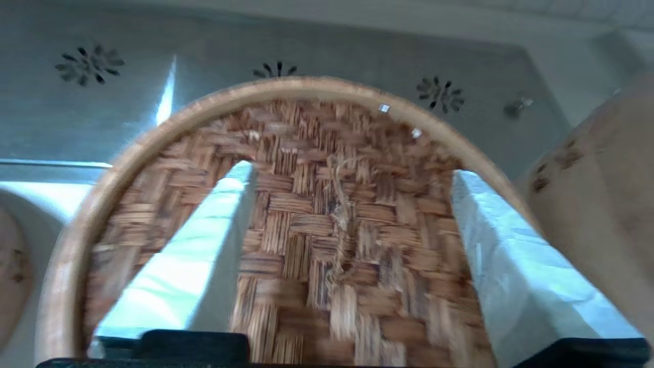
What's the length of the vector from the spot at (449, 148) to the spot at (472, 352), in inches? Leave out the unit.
5.6

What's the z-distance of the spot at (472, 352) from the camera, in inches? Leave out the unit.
6.8

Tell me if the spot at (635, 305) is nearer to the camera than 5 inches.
No

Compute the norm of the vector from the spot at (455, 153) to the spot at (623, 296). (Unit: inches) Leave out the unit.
5.1

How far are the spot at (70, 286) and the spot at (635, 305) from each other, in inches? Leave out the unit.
11.4

